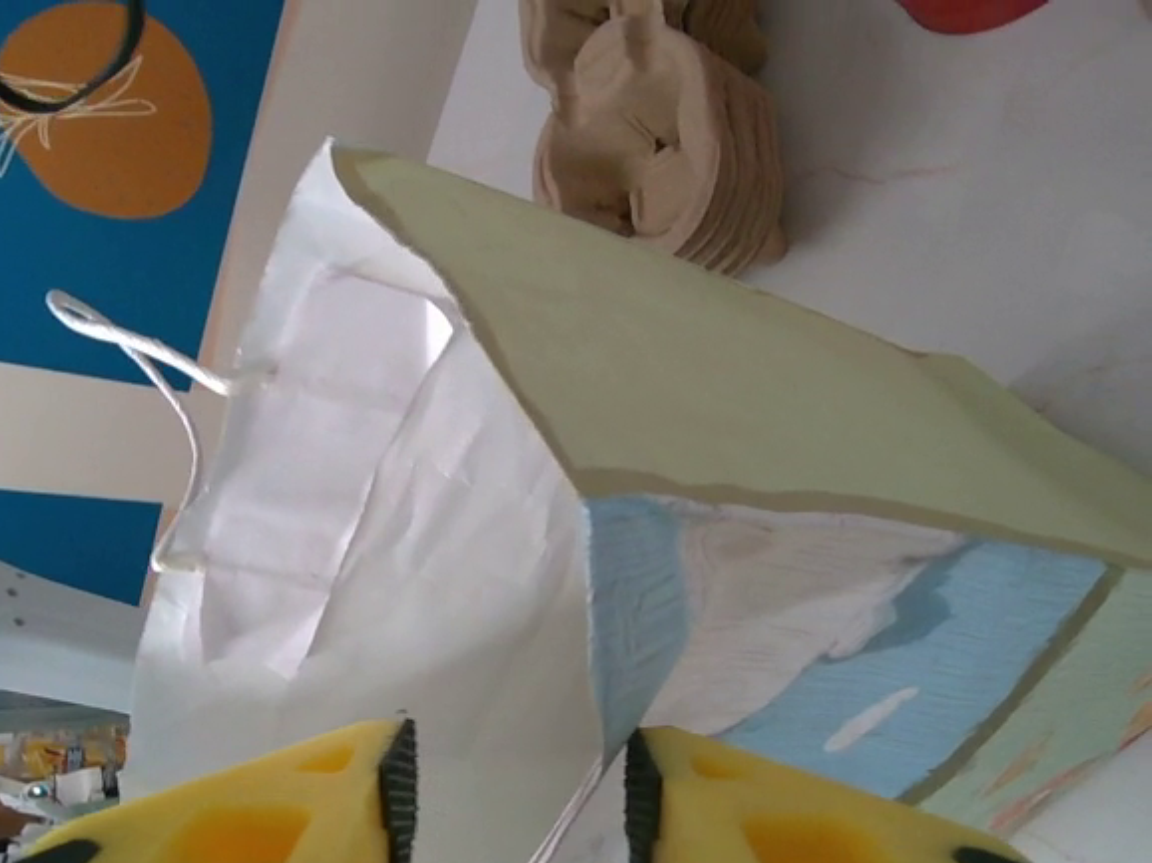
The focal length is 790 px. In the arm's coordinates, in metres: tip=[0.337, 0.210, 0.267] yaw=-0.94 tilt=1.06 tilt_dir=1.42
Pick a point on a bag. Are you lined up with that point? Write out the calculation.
Bag: pixel (547, 489)
Spot straight below the gripper: (1147, 683)
Gap right in the image ≈ -0.107 m
Gap up in the image ≈ 0.059 m
Image right, in the arm's axes = (cos(yaw), sin(yaw)) = (cos(-0.94), sin(-0.94)) = (0.590, -0.808)
Image up, in the arm's axes = (-sin(yaw), cos(yaw)) = (0.808, 0.590)
Move = gap right × image right + gap up × image up = -0.107 × (0.590, -0.808) + 0.059 × (0.808, 0.590) = (-0.015, 0.121) m
Target = tip + move = (0.337, 0.210) + (-0.015, 0.121) = (0.322, 0.331) m
Length of the move = √((-0.015)² + 0.121²) = 0.122 m
Lined up (within 0.02 m)? 0.122 ≥ 0.02, so no
